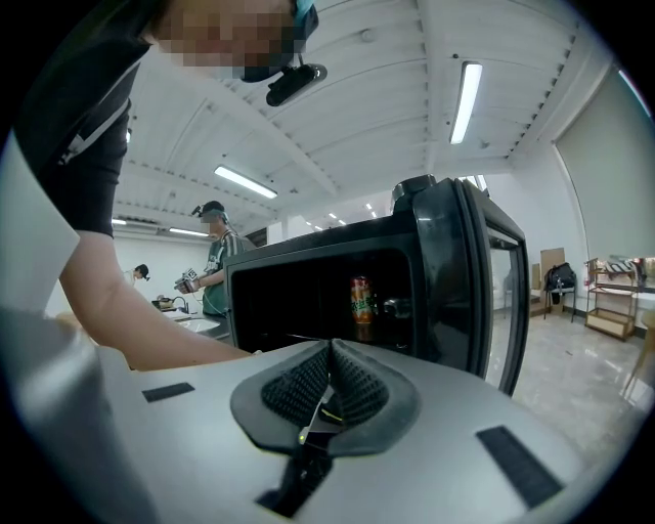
farther object (the spot at 211,150 | the spot at 377,247) - The spot at 211,150
distance from camera to the spot at 411,131 - 1.76 m
farther from viewpoint the spot at 404,138 vs the spot at 317,168 - The spot at 317,168
